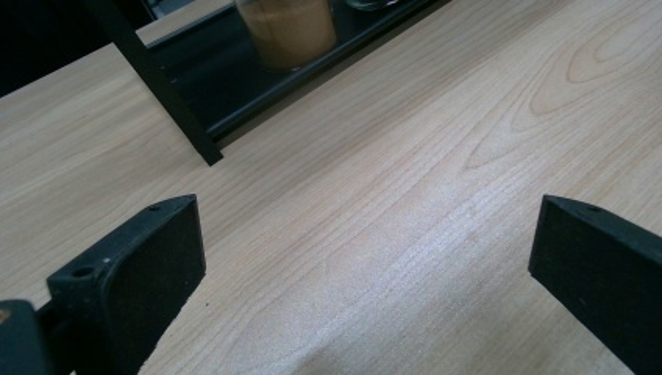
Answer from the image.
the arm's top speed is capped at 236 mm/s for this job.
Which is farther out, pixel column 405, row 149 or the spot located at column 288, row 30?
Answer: The spot located at column 288, row 30.
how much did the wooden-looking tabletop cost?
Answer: i can't tell its price from a photo.
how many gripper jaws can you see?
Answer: two jaws
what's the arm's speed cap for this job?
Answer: 236 mm/s
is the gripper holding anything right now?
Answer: no, there's nothing between its jaws.
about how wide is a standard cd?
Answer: a standard cd is about 12 cm across.
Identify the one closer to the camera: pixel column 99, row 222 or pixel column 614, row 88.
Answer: Pixel column 614, row 88.
